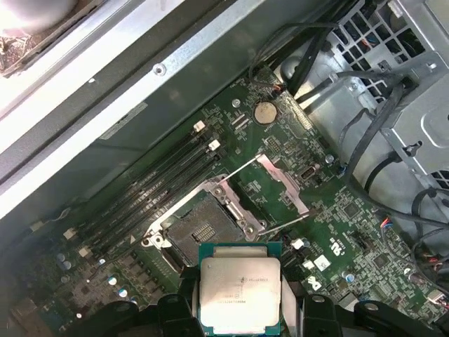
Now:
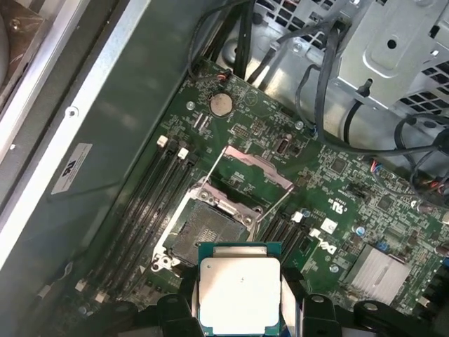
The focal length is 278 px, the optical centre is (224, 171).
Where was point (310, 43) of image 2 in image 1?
[366, 88]
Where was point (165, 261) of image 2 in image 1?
[158, 240]
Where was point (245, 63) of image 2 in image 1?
[300, 83]
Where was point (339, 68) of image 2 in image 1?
[396, 121]
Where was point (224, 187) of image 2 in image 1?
[239, 190]
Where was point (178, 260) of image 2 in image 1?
[170, 243]
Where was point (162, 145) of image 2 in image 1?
[197, 130]
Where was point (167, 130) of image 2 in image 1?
[205, 118]
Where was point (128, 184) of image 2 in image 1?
[150, 154]
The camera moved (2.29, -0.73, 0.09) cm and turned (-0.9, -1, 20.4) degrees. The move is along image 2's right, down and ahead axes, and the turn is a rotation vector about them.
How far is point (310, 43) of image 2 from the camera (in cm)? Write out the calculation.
In image 1: (366, 88)
Lens distortion: small
Without the rotation = (366, 88) rotated by (0.9, 1, -20.4) degrees = (334, 37)
Disparity in x = 334 - 310 = 24 px
Pixels from centre = 334 - 224 = 110 px
Depth = (focal length * move right - pixels from centre * move ahead) / disparity = (278 * 2.29 - 110 * 0.09) / 24 = (636.62 - 9.9) / 24 = 626.72 / 24 = 26.1 cm
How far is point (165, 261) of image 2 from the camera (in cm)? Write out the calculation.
In image 1: (158, 240)
Lens distortion: small
Without the rotation = (158, 240) rotated by (0.9, 1, -20.4) degrees = (190, 253)
Disparity in x = 190 - 165 = 25 px
Pixels from centre = 190 - 224 = -34 px
Depth = (focal length * move right - pixels from centre * move ahead) / disparity = (278 * 2.29 - (-34) * 0.09) / 25 = (636.62 - (-3.06)) / 25 = 639.68 / 25 = 25.6 cm
